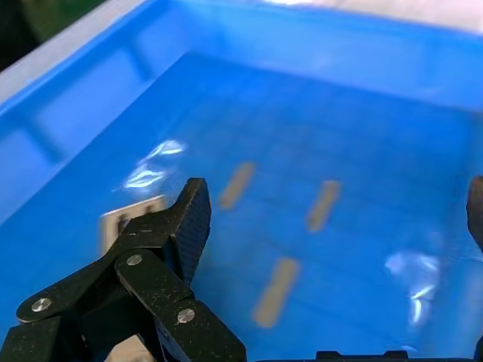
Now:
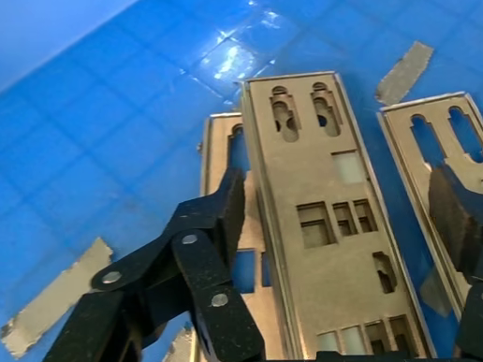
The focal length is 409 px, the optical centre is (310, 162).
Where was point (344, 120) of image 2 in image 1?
hidden
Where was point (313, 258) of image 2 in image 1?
hidden
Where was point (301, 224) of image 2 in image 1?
hidden
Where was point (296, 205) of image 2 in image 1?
hidden
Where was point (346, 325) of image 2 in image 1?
hidden
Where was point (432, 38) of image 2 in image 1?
[249, 142]
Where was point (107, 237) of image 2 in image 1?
hidden
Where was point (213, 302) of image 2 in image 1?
on the gripper
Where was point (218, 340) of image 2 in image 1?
on the gripper
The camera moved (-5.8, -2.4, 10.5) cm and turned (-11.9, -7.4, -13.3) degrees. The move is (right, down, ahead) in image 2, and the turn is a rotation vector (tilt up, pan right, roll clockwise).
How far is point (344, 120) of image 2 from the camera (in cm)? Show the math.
Match in image 1: hidden, so can't triangulate
Estimated depth ~ 17.7 cm
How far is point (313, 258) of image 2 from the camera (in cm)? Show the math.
Match in image 1: hidden, so can't triangulate
Estimated depth ~ 14.3 cm
